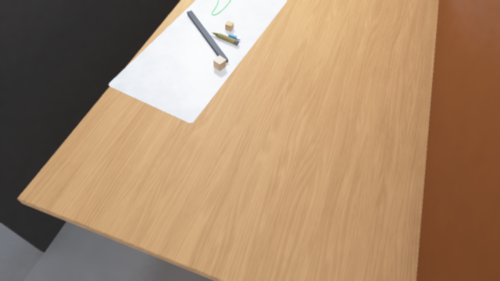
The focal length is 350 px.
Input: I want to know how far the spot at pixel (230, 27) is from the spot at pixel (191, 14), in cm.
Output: 15.0 centimetres.
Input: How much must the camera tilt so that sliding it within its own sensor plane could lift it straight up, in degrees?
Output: 55°.
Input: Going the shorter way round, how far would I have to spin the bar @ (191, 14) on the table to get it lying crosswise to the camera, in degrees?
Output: 60°.
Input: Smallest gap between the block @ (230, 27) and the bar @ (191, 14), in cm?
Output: 6.2 centimetres.
